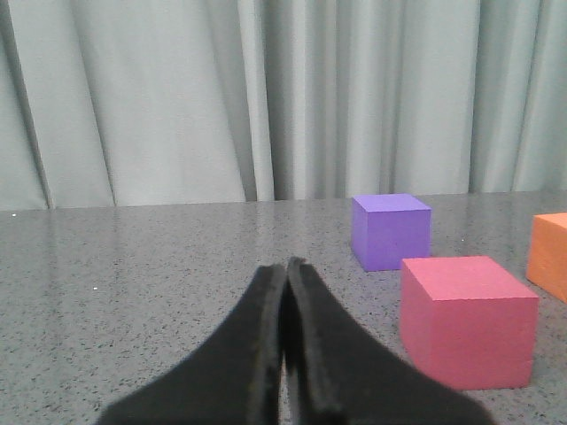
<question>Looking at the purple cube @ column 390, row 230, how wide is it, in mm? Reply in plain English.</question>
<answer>The purple cube @ column 390, row 230 has a width of 78 mm.</answer>
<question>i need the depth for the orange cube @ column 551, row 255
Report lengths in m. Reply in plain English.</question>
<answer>The orange cube @ column 551, row 255 appears at a camera distance of 0.362 m.</answer>
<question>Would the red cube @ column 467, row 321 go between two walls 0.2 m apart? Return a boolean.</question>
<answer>true</answer>
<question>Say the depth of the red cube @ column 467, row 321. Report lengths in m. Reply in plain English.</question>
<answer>Measured from the camera, the red cube @ column 467, row 321 is 0.244 m away.</answer>
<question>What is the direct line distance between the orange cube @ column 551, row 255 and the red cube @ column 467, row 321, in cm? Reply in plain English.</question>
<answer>Taking depth into account, the orange cube @ column 551, row 255 and the red cube @ column 467, row 321 are 16.8 cm apart.</answer>
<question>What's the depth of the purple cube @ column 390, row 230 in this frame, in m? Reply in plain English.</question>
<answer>The depth of the purple cube @ column 390, row 230 is 0.406 m.</answer>
